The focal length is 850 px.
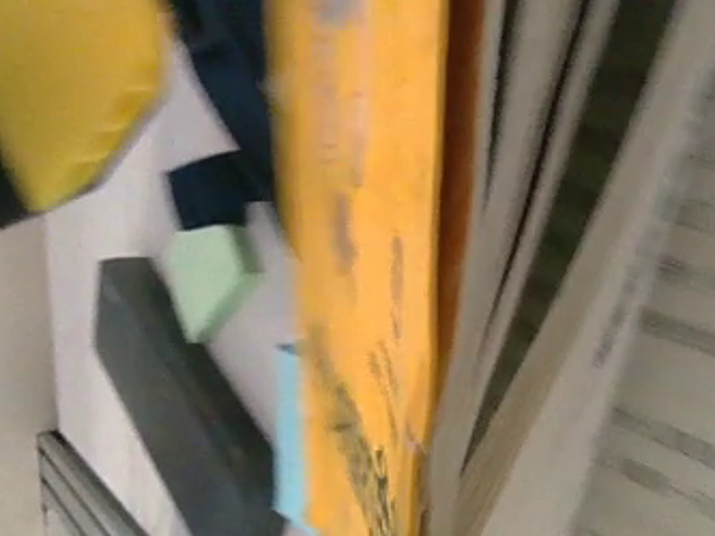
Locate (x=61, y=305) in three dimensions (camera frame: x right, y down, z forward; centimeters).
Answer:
(-23.2, 3.0, 67.5)

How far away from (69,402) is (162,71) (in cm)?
54.7

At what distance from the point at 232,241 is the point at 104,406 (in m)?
0.279

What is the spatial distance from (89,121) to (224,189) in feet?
0.480

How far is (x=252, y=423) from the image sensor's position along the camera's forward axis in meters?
0.394

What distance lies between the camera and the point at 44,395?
2.561 feet

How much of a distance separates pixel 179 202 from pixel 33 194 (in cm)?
14.2

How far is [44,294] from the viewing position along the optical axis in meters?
0.760

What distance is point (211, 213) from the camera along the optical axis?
1.151ft

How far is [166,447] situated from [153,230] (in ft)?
0.415

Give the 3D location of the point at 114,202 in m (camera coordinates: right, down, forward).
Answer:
(-0.150, -0.040, 0.537)

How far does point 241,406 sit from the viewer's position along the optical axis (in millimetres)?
403

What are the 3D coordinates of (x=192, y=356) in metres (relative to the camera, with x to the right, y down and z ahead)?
(-0.082, 0.045, 0.426)

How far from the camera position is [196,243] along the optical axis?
1.354 ft

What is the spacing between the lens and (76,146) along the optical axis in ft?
0.658

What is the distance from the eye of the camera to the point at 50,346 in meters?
0.775

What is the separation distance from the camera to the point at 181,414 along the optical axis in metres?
0.409
